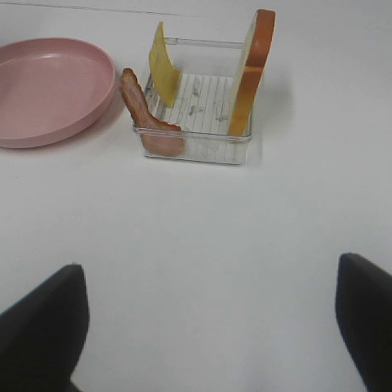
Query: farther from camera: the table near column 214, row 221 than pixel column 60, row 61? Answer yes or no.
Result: no
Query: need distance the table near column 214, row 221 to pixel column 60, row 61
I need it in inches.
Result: It comes to 13.6in.
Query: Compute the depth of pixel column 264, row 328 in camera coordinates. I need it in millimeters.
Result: Roughly 356mm from the viewpoint.
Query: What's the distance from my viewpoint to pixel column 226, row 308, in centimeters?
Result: Pixel column 226, row 308 sits about 36.8cm away.
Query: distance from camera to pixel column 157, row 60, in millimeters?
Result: About 514mm.
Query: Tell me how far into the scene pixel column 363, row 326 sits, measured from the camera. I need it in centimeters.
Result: It's about 10.2cm away.
